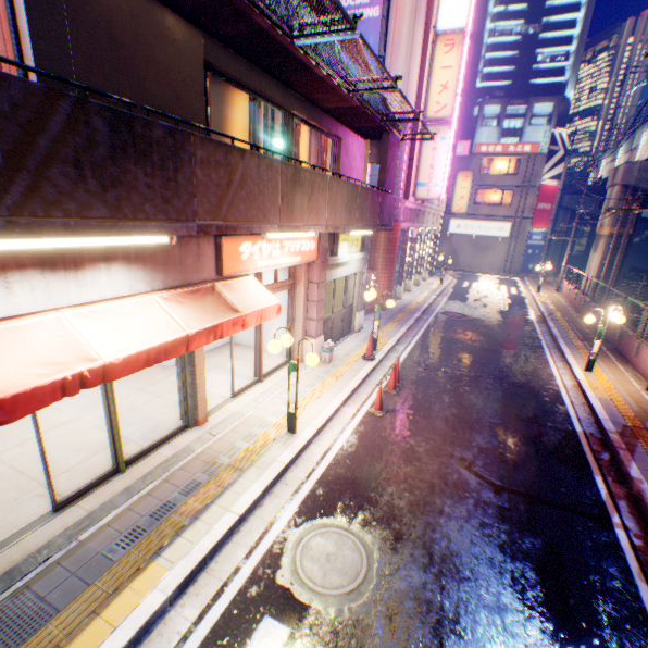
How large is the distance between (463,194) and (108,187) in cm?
2998

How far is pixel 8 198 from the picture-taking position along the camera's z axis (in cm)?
289

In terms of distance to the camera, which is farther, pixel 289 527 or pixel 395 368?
pixel 395 368

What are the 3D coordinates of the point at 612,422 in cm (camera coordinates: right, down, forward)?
(747, 255, 874)

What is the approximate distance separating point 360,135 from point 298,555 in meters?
12.3

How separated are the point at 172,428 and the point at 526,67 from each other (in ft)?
237

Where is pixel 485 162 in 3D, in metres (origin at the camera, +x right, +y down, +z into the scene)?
(16.99, -16.90, 36.56)

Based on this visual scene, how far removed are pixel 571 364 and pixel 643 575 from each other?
896 centimetres

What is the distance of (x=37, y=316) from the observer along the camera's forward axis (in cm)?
415

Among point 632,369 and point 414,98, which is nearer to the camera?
point 632,369

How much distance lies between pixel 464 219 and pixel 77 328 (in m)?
40.3

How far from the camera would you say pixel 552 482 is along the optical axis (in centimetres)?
680

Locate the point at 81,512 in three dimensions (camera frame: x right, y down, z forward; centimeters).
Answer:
(-371, 289, 535)

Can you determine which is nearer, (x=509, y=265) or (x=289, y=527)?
(x=289, y=527)

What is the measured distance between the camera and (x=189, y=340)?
535cm

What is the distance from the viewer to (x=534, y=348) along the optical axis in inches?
577

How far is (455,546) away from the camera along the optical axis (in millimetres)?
5303

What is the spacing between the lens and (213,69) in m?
6.33

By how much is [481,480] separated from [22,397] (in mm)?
7313

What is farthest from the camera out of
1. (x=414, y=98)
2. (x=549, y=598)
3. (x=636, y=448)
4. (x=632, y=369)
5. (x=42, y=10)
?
(x=414, y=98)

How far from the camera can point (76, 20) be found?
427 cm

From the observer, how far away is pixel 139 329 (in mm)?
4979

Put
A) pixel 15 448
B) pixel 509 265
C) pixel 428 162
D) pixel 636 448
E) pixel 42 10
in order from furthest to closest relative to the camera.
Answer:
pixel 509 265 > pixel 428 162 > pixel 636 448 > pixel 15 448 > pixel 42 10
